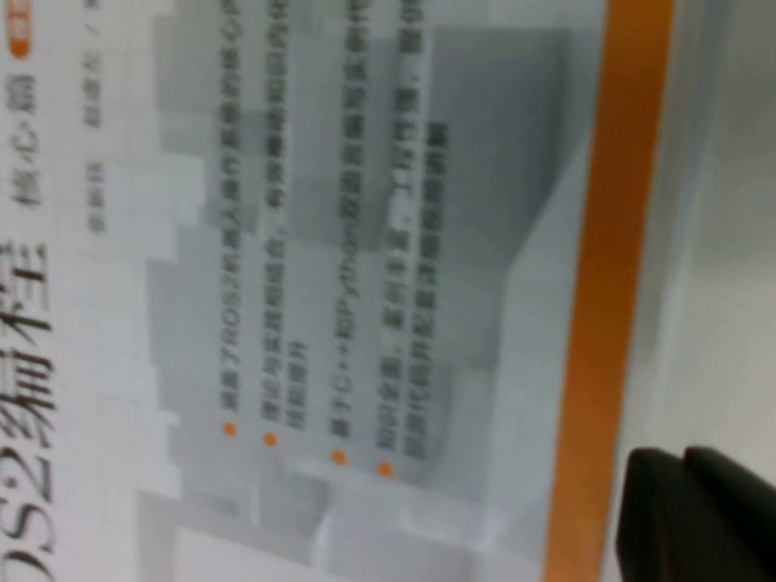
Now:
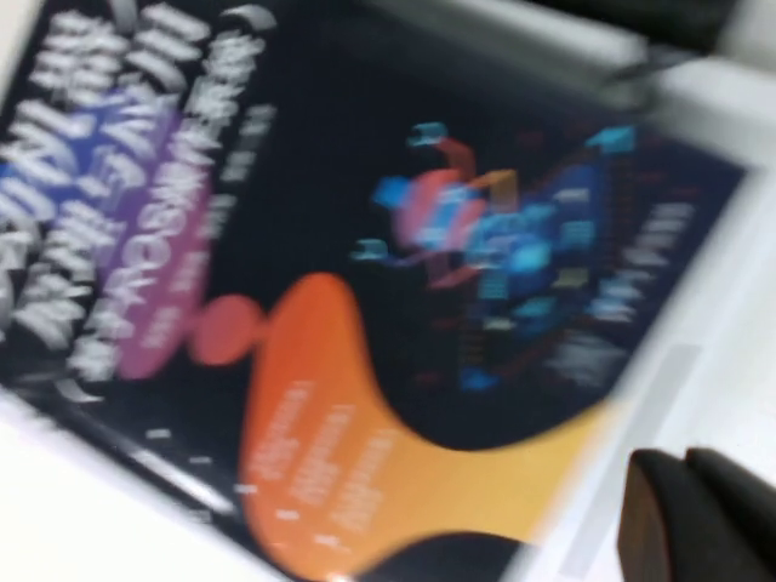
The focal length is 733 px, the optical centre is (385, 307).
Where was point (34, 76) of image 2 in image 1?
out of view
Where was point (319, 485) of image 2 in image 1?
out of view
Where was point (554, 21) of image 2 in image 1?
out of view
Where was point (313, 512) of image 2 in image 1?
out of view
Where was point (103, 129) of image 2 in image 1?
out of view
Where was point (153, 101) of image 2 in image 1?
out of view
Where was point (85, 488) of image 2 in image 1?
out of view
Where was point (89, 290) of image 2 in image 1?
out of view
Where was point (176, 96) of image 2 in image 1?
out of view
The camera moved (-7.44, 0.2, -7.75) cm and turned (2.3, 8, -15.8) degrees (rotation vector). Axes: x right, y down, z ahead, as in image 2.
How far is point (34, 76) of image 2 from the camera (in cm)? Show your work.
Match in image 1: out of view, so can't triangulate
Depth ≈ 27.2 cm
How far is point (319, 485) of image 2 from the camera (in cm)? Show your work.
Match in image 1: out of view, so can't triangulate
Depth ≈ 23.8 cm
